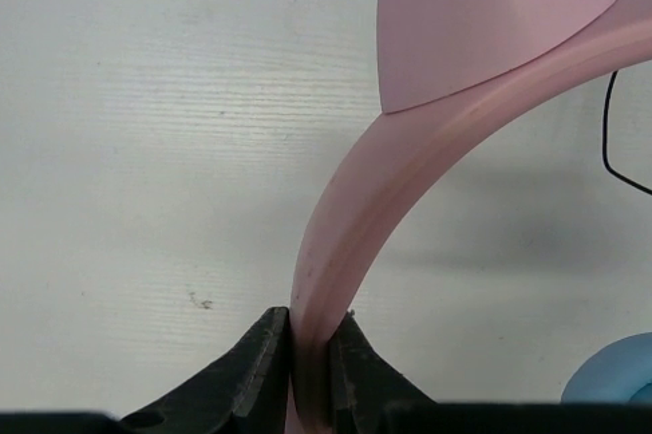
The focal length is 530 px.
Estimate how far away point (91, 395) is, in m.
0.374
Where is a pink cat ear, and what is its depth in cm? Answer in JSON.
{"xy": [474, 2], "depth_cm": 9.2}
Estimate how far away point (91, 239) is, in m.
0.356
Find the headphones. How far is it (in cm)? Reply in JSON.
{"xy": [501, 19], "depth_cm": 9.0}
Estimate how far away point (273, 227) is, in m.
0.360
